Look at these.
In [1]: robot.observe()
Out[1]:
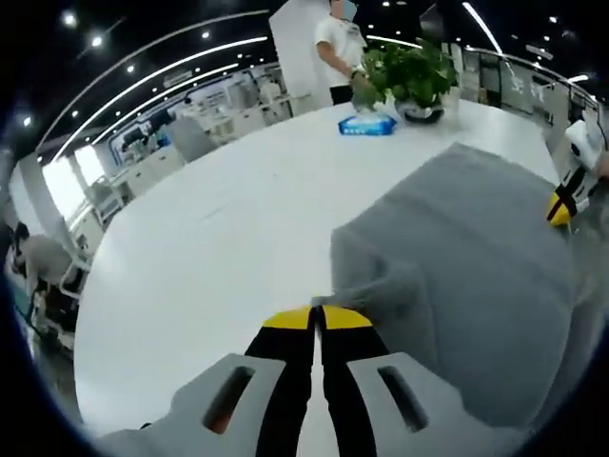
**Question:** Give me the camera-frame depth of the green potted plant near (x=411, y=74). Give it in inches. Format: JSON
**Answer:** {"result_in": 17.3}

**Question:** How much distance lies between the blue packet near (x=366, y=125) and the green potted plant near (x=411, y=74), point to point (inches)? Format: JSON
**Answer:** {"result_in": 9.3}

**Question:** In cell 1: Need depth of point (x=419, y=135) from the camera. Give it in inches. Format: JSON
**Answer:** {"result_in": 20.2}

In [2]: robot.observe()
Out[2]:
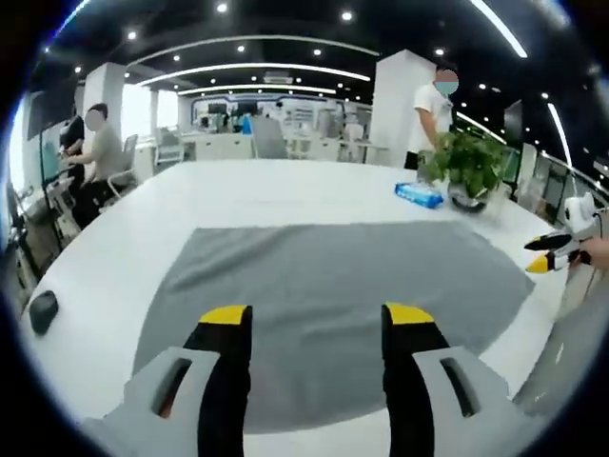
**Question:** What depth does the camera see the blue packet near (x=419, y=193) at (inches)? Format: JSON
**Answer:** {"result_in": 24.1}

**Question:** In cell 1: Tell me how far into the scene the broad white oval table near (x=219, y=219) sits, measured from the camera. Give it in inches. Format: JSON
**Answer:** {"result_in": 14.5}

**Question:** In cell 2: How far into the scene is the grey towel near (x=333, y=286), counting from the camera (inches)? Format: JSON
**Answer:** {"result_in": 10.5}

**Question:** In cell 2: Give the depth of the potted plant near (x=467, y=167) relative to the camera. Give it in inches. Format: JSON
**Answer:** {"result_in": 20.6}

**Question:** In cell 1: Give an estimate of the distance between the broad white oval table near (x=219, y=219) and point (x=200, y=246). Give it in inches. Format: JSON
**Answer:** {"result_in": 2.9}

